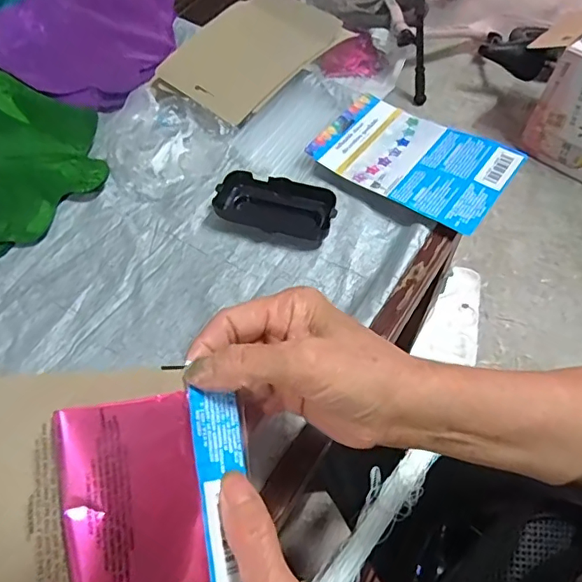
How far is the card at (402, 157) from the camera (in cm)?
49.6
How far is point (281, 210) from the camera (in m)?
0.466
